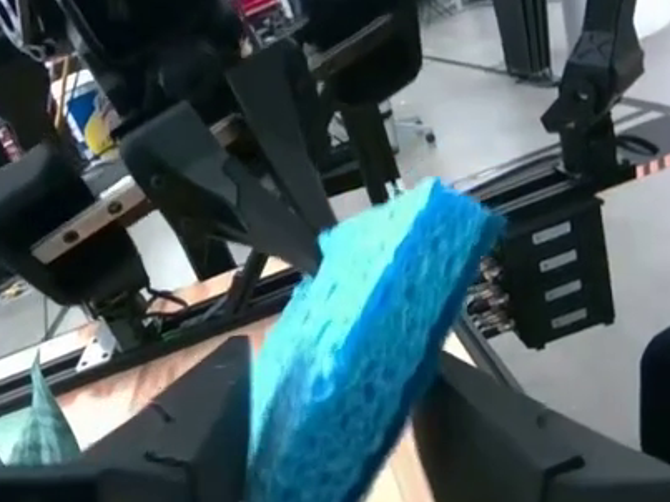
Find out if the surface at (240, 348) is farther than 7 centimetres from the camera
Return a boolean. true
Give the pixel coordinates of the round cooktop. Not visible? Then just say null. null
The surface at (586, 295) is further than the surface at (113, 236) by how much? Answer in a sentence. The difference in camera distance, the surface at (586, 295) minus the surface at (113, 236), is 46 centimetres.
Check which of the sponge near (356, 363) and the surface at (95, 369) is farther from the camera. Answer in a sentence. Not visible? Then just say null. Comparing the sponge near (356, 363) with the surface at (95, 369), the object at greater depth is the surface at (95, 369).
